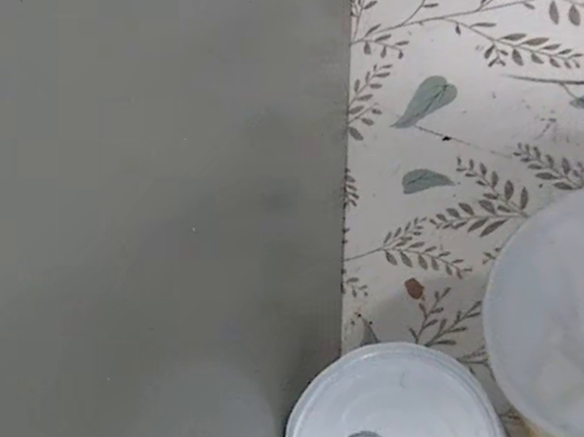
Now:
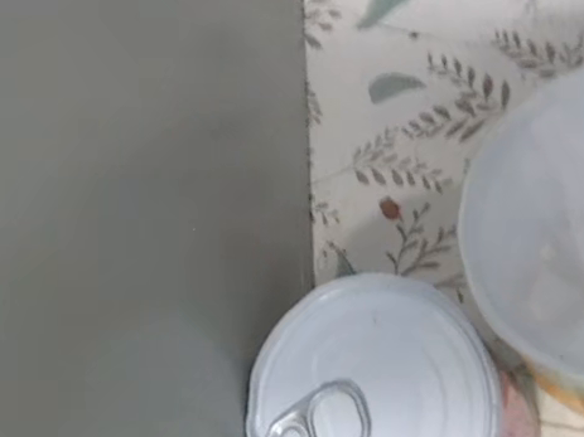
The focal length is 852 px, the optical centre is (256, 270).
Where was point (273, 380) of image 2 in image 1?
[307, 427]
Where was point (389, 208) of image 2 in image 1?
[413, 288]
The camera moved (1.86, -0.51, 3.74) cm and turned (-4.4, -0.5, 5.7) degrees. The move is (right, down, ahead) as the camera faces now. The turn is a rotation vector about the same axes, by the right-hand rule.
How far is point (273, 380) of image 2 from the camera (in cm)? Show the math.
Match in image 1: (307, 427)
Lens distortion: small, but non-square pixels can throw off triangulation
Depth ~ 25.5 cm
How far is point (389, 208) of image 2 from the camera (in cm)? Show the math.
Match in image 1: (413, 288)
Lens distortion: small
Without the rotation = (413, 288) rotated by (4.4, 0.5, -5.7) degrees = (419, 206)
Disparity in x = 419 - 389 = 30 px
Pixels from centre = 419 - 256 = 163 px
Depth = (focal length * move right - pixels from centre * move ahead) / disparity = (852 * 1.86 - 163 * 3.74) / 30 = (1584.72 - 609.62) / 30 = 975.1 / 30 = 32.5 cm
